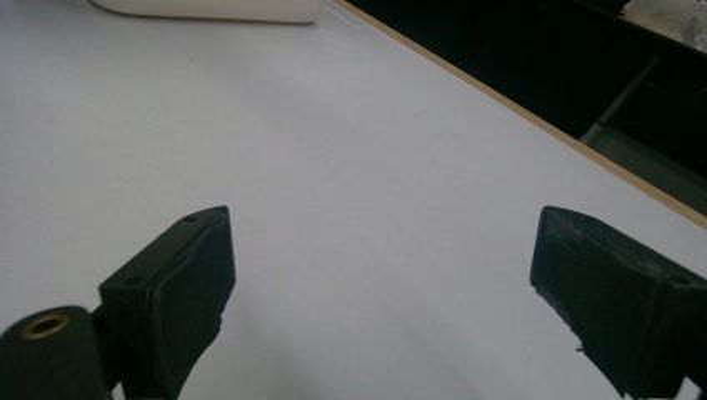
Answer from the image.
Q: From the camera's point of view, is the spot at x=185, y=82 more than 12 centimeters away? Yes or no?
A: Yes.
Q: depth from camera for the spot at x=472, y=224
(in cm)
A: 23.6 centimeters.
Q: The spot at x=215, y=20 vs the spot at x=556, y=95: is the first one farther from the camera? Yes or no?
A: No.
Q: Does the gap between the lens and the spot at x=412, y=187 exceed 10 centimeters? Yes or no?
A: Yes.
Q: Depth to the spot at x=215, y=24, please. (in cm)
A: 35.5 centimeters.
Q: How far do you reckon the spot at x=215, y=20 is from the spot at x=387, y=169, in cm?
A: 24.9 centimeters.
